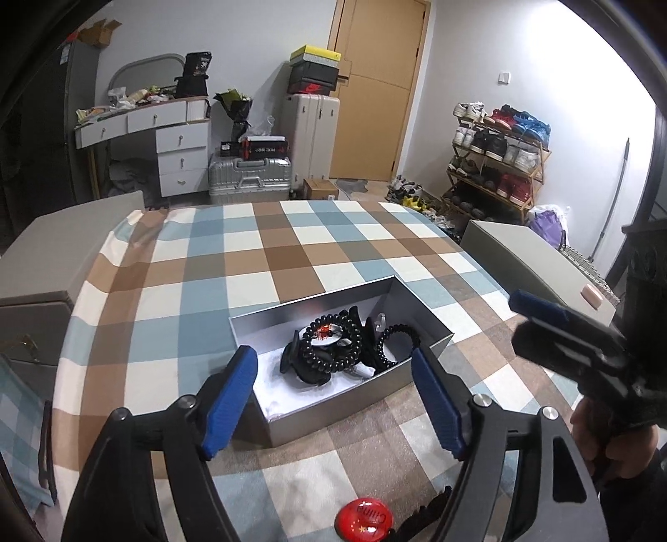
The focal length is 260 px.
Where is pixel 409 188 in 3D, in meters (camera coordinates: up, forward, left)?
(0.832, 2.035, -0.645)

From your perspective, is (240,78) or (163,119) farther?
(240,78)

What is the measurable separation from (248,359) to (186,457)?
5.7 centimetres

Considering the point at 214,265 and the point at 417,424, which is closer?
the point at 417,424

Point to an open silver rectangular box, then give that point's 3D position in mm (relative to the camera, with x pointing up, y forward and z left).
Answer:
(420, 309), at (-25, 256, -90)

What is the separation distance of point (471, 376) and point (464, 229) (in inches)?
61.17

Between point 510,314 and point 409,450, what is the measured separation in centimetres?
30.8

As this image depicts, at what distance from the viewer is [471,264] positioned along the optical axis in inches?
18.53

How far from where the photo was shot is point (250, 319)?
0.693ft

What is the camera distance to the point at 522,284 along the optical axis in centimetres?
42.4

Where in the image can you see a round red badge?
(364, 519)

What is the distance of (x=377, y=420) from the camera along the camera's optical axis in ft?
0.69

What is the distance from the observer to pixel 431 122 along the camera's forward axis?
189.7 centimetres

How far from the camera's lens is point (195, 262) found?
0.35 meters

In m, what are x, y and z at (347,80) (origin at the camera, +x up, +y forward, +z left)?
(1.721, 1.651, -0.108)

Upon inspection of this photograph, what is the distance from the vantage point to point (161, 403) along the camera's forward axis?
181mm

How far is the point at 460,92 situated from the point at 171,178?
7.470 feet

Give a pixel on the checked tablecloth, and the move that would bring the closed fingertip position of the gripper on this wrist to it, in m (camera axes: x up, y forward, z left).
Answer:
(292, 250), offset (0.090, 0.277, 0.067)

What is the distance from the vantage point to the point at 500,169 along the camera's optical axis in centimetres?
128.5

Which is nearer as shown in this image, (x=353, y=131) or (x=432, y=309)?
(x=432, y=309)
